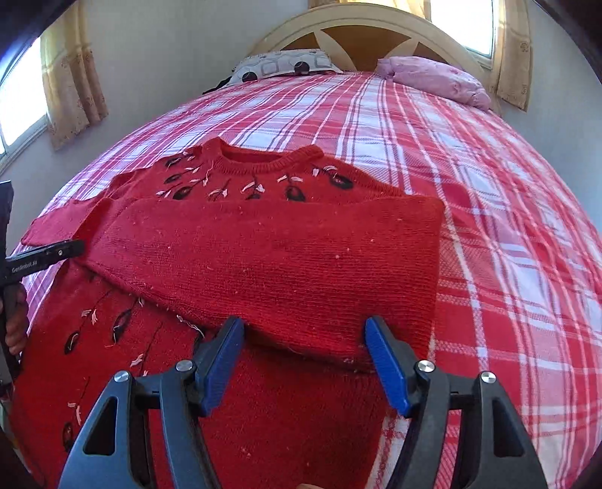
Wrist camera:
Find the real distance, not the image one, between the spot at pixel (x=157, y=226) and the spot at pixel (x=344, y=313).
(A) 93 millimeters
(B) 180 millimeters
(B)
Please report the distance between the lens and the spot at pixel (x=448, y=145).
(A) 191 millimeters
(B) 833 millimeters
(C) 510 millimeters
(D) 312 millimeters
(D)
Of the spot at pixel (x=157, y=226) and the spot at pixel (x=344, y=313), which sits deeper in the scene?
(A) the spot at pixel (x=344, y=313)
(B) the spot at pixel (x=157, y=226)
(B)
I need to know: is the spot at pixel (x=262, y=366) nearer the camera than the spot at pixel (x=160, y=377) is?
(A) Yes
(B) No
(B)
Depth of the spot at pixel (x=424, y=201) from the viewer?
(A) 174 millimeters
(B) 89 millimeters
(A)
If you stretched a string from the spot at pixel (x=369, y=184) straight to the spot at pixel (x=160, y=377), how long would it be?
(A) 228 millimeters
(B) 109 millimeters
(A)
depth from camera for the spot at pixel (x=369, y=184)
(A) 124 millimeters
(B) 219 millimeters
(B)
